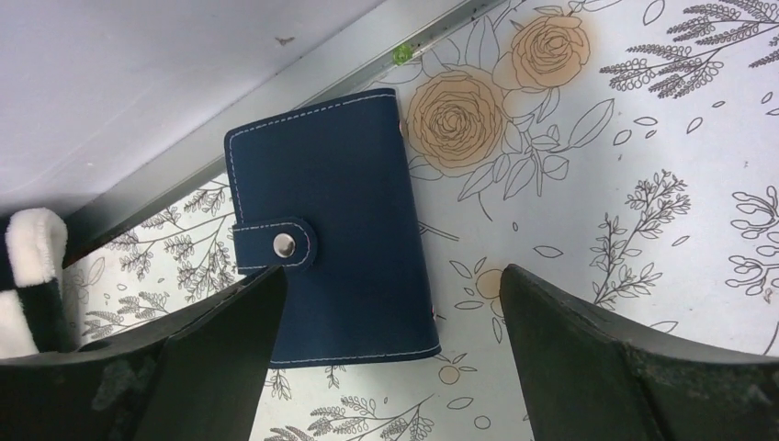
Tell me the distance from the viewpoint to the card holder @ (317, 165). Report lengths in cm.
about 15.6 cm
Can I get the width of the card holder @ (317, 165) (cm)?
about 7.7 cm
